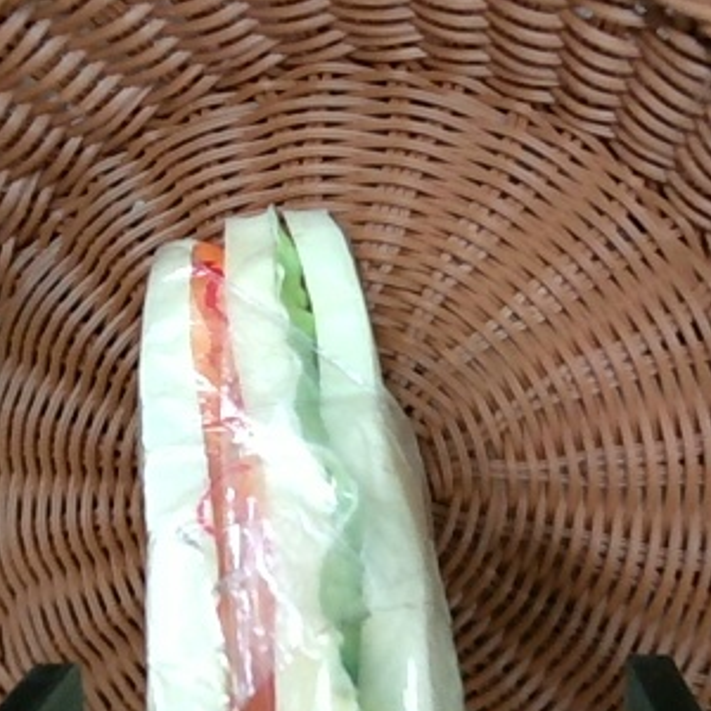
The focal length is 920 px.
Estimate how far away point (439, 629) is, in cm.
16.6
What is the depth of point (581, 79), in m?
0.22
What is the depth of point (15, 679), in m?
0.25
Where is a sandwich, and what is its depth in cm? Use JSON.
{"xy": [283, 586], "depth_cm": 15.4}
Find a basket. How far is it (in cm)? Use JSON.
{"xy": [671, 254], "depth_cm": 23.3}
